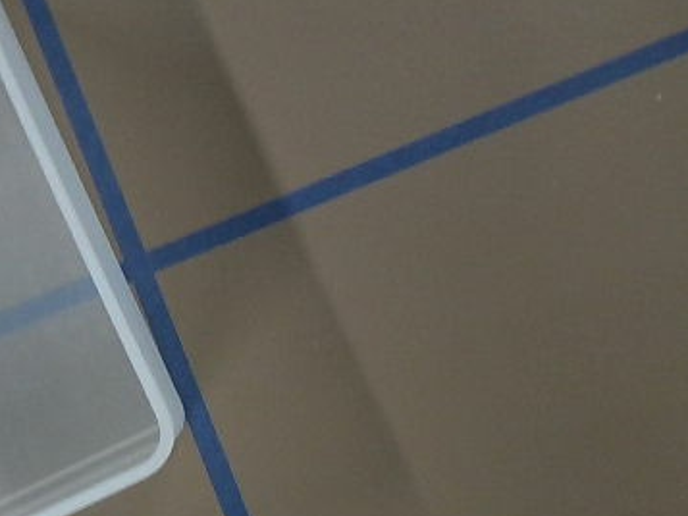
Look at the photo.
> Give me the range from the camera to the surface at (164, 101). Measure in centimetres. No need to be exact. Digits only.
40
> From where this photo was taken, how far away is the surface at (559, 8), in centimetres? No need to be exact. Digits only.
41
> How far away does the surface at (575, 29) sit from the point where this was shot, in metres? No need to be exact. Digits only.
0.41
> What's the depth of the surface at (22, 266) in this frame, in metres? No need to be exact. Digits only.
0.39
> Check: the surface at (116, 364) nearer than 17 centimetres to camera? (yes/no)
No.
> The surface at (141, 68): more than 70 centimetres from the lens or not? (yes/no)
No.
